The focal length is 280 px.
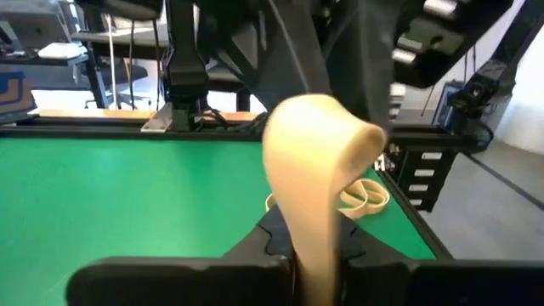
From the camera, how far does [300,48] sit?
74 millimetres

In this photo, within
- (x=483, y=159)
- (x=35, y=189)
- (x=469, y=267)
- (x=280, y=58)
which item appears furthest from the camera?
(x=483, y=159)

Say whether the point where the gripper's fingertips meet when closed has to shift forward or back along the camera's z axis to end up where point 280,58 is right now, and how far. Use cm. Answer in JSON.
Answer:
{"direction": "back", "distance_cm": 2.6}

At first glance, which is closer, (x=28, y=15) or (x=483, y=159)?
(x=28, y=15)

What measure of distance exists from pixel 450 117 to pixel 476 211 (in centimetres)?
139.1

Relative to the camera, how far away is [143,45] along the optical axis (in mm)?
810

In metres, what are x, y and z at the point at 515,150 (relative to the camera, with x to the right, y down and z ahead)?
(2.147, -0.058, 2.424)

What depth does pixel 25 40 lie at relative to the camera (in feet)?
5.486

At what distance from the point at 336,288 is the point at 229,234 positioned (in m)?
0.294

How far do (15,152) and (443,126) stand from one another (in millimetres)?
854

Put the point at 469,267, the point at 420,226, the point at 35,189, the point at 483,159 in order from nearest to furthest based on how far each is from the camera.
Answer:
the point at 469,267 → the point at 420,226 → the point at 35,189 → the point at 483,159

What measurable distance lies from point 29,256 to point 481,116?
30.74 inches

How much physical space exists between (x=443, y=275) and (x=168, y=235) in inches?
13.54

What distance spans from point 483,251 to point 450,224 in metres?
0.194

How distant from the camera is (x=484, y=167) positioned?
2085 millimetres

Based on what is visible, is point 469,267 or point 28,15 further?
point 28,15

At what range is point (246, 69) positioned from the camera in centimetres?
10.9

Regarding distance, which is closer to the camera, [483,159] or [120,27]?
[120,27]

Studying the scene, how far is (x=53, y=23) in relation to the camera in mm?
1691

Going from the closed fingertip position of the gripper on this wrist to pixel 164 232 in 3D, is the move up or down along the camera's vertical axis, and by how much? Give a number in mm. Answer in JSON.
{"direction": "down", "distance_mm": 74}

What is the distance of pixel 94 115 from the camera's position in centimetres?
63.2

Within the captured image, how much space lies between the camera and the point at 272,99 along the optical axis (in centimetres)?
8.9

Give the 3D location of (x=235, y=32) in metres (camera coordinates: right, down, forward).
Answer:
(-0.015, -0.048, 0.106)

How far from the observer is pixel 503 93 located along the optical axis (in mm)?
531

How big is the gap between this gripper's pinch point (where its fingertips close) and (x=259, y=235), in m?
0.045

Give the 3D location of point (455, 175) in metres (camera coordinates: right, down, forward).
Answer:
(1.311, 0.137, 1.979)

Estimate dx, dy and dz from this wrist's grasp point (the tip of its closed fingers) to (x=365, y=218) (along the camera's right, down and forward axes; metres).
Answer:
(0.116, 0.066, 0.270)
